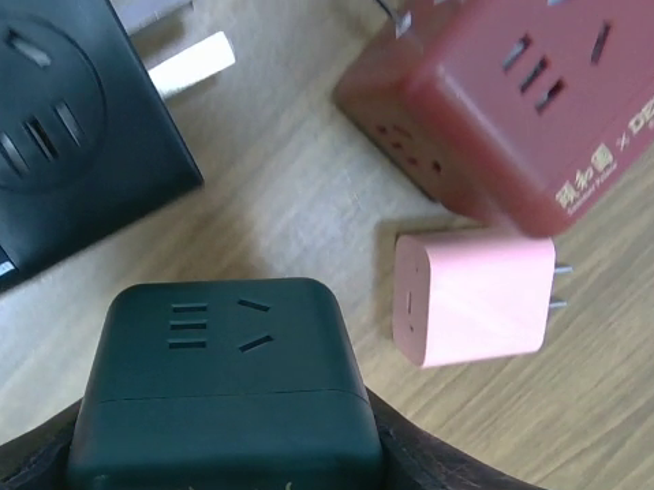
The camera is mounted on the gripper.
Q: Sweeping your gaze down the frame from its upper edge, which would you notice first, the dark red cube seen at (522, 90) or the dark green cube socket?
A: The dark red cube
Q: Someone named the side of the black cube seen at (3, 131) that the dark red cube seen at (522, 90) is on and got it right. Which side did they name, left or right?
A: Right
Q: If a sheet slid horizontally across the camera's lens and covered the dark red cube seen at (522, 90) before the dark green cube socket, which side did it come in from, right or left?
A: Right
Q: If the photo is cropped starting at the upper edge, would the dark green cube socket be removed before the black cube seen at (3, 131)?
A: No
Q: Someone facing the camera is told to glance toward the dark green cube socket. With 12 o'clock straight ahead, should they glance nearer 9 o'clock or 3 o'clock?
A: 3 o'clock
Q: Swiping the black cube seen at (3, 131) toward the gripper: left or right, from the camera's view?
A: Right
